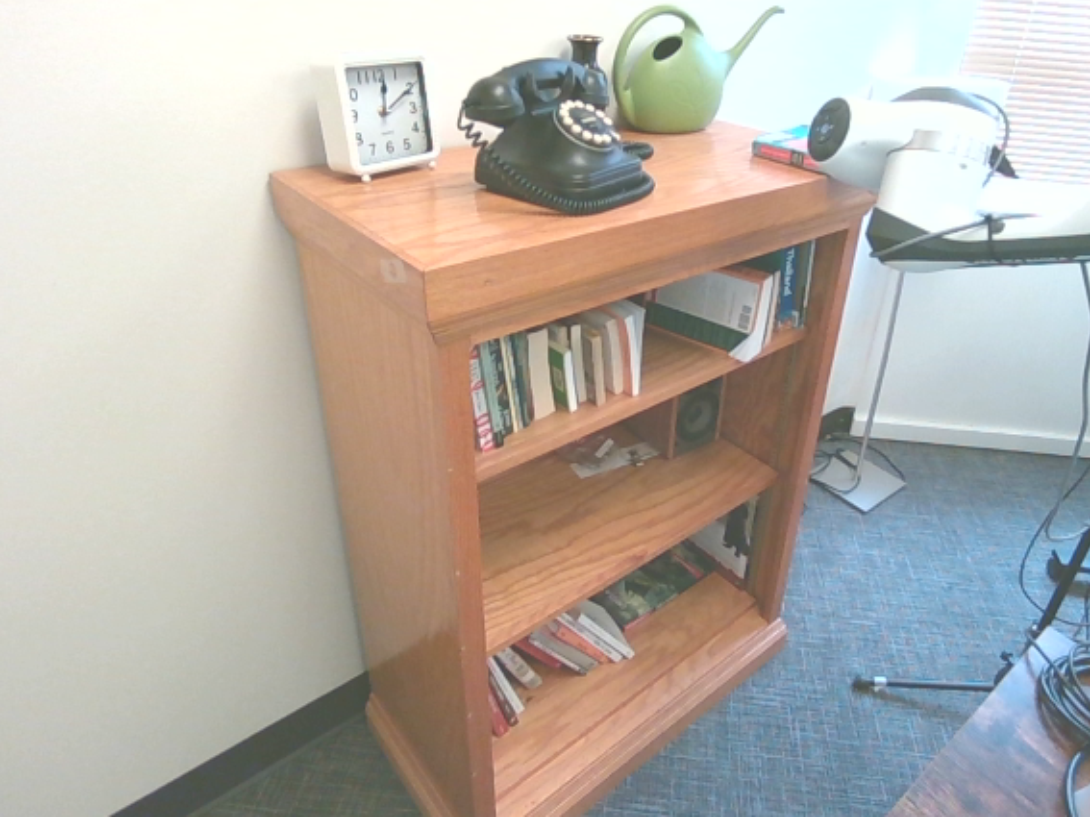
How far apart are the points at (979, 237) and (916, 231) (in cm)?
5.7
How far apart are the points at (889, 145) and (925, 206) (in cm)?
7.6
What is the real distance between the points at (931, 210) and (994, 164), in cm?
28.3
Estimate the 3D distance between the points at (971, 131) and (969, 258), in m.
0.12
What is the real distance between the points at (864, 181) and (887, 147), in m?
0.06
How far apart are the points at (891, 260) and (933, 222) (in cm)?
5.6
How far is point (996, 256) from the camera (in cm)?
70.9
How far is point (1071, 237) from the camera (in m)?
0.66
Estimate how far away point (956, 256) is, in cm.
73.5
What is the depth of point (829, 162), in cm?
81.1
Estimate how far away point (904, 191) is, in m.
0.76
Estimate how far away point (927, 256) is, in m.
0.75
